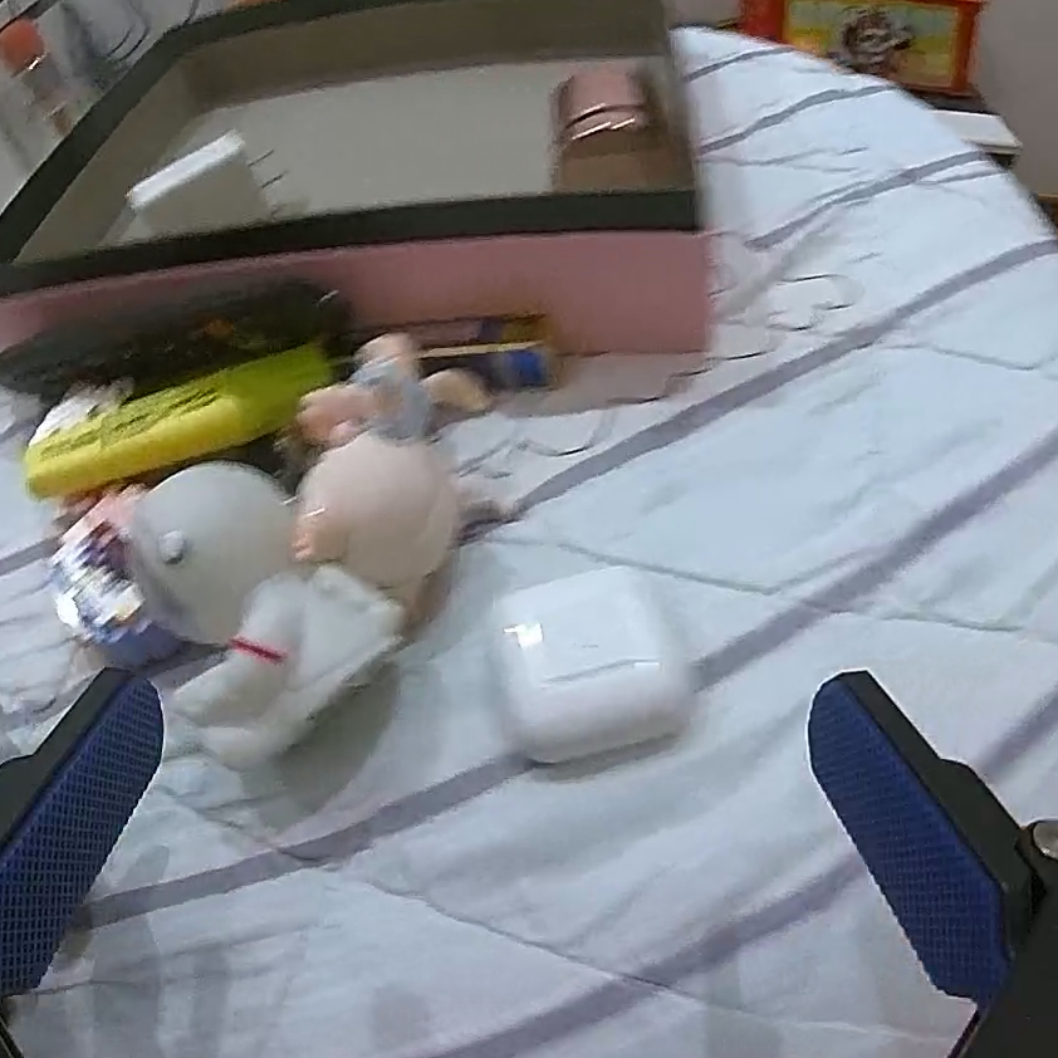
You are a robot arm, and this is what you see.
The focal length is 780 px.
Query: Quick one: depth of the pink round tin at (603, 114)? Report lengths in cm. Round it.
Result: 25 centimeters
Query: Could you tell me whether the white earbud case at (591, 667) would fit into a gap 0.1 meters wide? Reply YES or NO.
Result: YES
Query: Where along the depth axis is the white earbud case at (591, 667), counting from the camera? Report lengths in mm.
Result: 164 millimeters
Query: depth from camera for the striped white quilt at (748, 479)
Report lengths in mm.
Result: 204 millimeters
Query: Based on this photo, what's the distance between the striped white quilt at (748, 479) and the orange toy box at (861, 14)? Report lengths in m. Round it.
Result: 0.94 meters
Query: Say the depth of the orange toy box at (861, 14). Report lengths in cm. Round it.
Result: 81 centimeters
